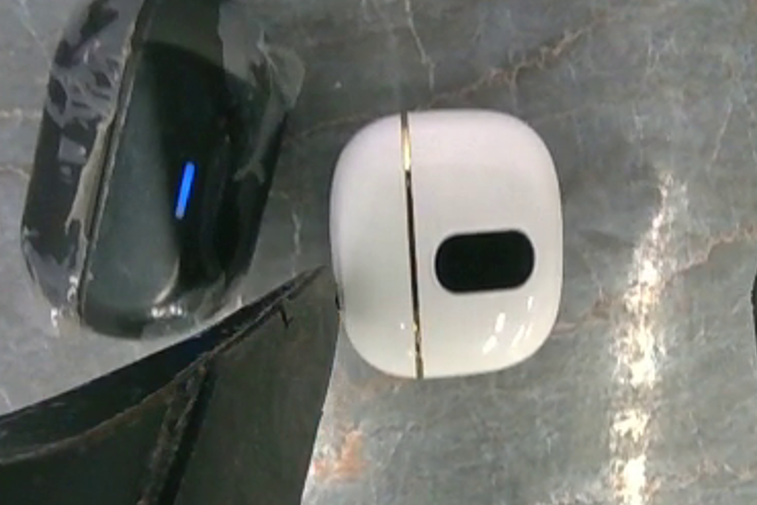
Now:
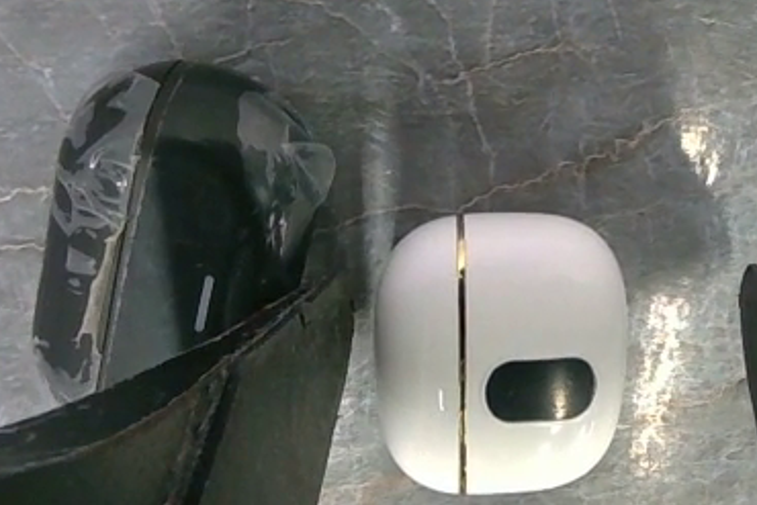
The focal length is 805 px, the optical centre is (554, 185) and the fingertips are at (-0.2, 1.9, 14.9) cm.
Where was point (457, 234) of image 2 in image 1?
[401, 126]
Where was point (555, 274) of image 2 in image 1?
[492, 160]
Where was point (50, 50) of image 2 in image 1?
out of view
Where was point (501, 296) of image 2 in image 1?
[444, 180]
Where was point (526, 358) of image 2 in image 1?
[470, 231]
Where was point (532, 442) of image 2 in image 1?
[483, 333]
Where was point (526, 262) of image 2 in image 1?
[465, 150]
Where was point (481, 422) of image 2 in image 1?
[433, 302]
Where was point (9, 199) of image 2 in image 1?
out of view
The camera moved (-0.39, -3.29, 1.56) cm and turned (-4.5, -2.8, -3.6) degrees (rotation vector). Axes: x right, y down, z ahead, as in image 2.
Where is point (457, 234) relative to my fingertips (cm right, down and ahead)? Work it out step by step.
Match in image 1: (401, 126)
Lens distortion: small
With the camera's turn undone = (401, 126) rotated by (4.5, 2.8, 3.6) degrees = (446, 54)
Shift in y = 54 - 234 = -180 px
Pixels from centre = 54 - 185 = -131 px
Depth = (focal length * move down - pixels from centre * move ahead) / shift = (805 * (-3.29) - (-131) * 1.56) / (-180) = (-2648.45 - (-204.36)) / (-180) = -2444.09 / (-180) = 13.6 cm
Right of the camera = (x - centre x) * depth / focal length = (457 - 554) * 13.6 / 805 = -1.6 cm
Down from the camera = (y - centre y) * depth / focal length = (234 - 185) * 13.6 / 805 = 0.8 cm
From the fingertips = (right, down, depth) - fingertips = (-1.6, 0.8, 13.6) - (-0.2, 1.9, 14.9) = (-1.4, -1.1, -1.3) cm
Between the fingers? maybe
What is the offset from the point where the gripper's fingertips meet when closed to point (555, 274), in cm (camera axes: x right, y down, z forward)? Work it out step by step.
Match in image 1: (492, 160)
Lens distortion: small
With the camera's turn undone = (492, 160) rotated by (4.5, 2.8, 3.6) degrees = (535, 94)
Shift in y = 94 - 274 = -180 px
Pixels from centre = 94 - 185 = -91 px
Depth = (focal length * move down - pixels from centre * move ahead) / shift = (805 * (-3.29) - (-91) * 1.56) / (-180) = (-2648.45 - (-141.96)) / (-180) = -2506.49 / (-180) = 13.9 cm
Right of the camera = (x - centre x) * depth / focal length = (555 - 554) * 13.9 / 805 = 0.0 cm
Down from the camera = (y - centre y) * depth / focal length = (274 - 185) * 13.9 / 805 = 1.5 cm
From the fingertips = (right, down, depth) - fingertips = (0.0, 1.5, 13.9) - (-0.2, 1.9, 14.9) = (0.2, -0.4, -1.0) cm
Between the fingers? yes
